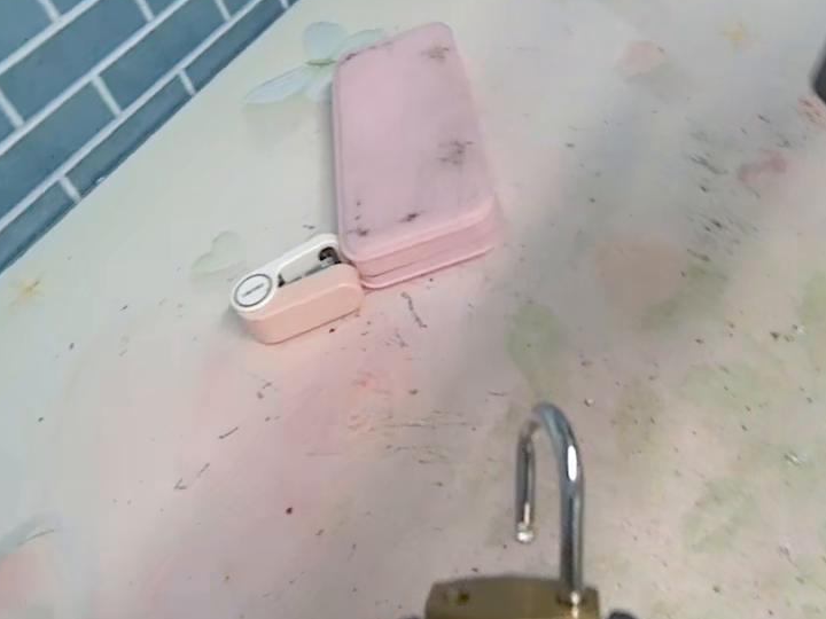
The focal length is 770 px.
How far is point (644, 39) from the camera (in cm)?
53.5
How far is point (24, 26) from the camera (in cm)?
53.6
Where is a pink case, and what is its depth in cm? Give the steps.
Position in the image: (414, 177)
Edge pixels: (335, 172), (480, 137)
Size in pixels = sqrt((480 - 335)^2 + (172 - 137)^2) = 149 px
Real size: about 8.9 cm
Distance from the camera = focal length * real size / size in pixels = 770 * 8.9 / 149 = 46.0 cm
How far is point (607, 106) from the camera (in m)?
0.49
